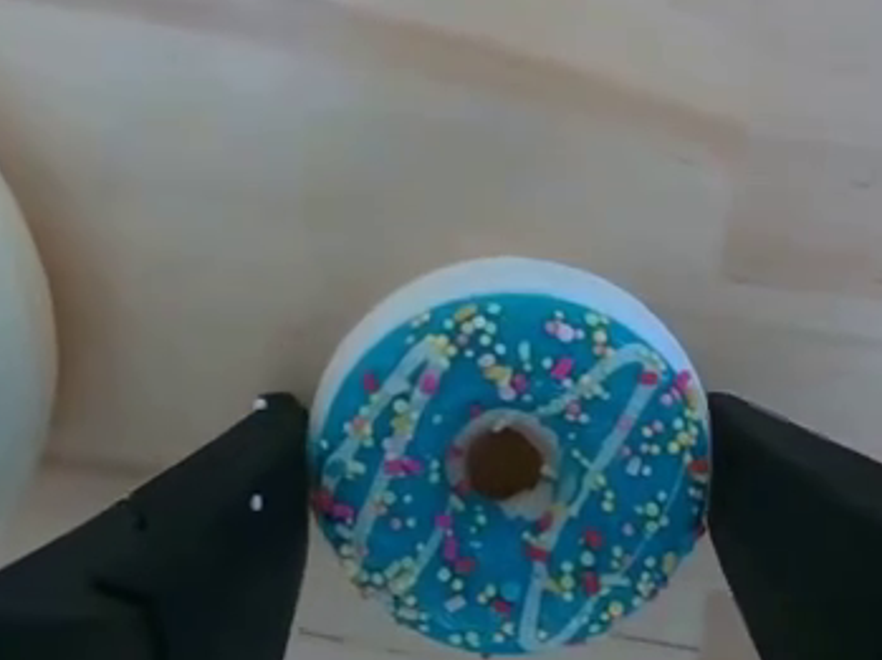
How wide is the tiny blue donut located at (511, 443) where the fingers would close on it?
a. 1.8 in
b. 0.9 in
c. 1.3 in
Answer: a.
